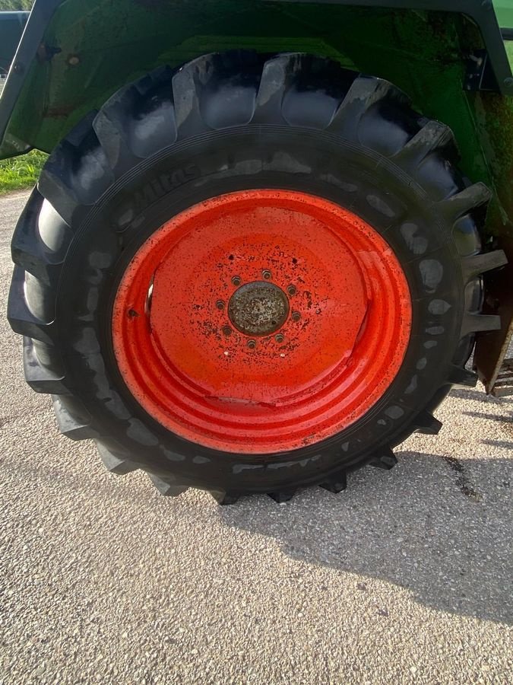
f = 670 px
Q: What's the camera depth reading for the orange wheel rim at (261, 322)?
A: 2.36 metres.
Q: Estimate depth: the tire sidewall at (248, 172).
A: 1.96 metres.
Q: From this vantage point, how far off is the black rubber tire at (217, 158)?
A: 1.93 metres.
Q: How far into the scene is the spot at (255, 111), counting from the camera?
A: 1.89 metres.
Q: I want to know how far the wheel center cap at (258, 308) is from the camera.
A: 2.34 metres.
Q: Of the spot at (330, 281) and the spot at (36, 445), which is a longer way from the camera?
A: The spot at (36, 445).
